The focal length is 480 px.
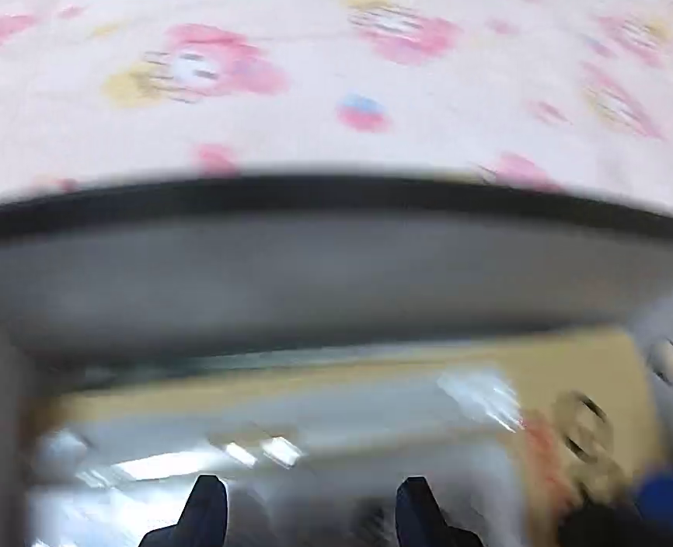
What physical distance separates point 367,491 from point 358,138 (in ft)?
0.618

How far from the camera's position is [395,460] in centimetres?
15.5

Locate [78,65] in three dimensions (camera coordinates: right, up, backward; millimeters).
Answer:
(-161, 144, -260)

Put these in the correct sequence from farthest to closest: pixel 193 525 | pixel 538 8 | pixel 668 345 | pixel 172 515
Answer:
pixel 538 8, pixel 668 345, pixel 172 515, pixel 193 525

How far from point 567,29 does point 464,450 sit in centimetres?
43.6

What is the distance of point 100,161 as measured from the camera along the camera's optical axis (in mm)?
227

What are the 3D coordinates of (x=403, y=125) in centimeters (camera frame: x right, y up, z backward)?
(4.0, 9.0, -27.8)

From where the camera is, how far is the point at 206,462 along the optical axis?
0.146 m

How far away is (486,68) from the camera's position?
1.077 ft

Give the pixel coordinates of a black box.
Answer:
[310, 203]

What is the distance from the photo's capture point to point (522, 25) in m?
0.380

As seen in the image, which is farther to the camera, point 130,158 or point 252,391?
point 130,158

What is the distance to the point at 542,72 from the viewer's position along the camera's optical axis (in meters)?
0.343

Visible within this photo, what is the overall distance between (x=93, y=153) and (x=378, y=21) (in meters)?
0.231

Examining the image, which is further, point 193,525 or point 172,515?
point 172,515

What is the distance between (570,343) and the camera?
0.678ft

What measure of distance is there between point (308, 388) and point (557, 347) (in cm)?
11.8

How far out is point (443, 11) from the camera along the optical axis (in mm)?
363
